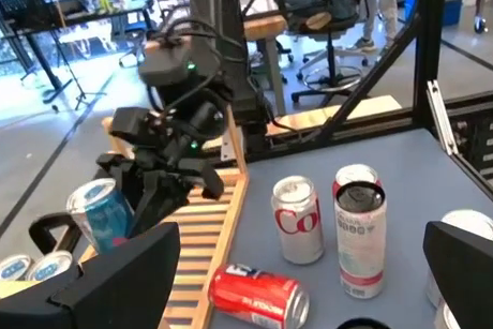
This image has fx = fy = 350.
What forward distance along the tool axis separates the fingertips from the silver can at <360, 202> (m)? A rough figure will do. approx. 0.25m
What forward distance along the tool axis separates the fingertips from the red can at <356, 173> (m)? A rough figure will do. approx. 0.34m
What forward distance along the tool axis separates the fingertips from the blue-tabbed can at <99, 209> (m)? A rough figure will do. approx. 0.23m
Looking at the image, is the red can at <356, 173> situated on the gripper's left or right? right
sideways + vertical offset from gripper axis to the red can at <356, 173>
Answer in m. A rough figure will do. right 0.10m, down 0.10m
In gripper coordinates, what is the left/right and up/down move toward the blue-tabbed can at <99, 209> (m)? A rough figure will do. left 0.19m, down 0.10m
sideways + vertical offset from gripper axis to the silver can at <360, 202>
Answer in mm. right 88mm, down 100mm
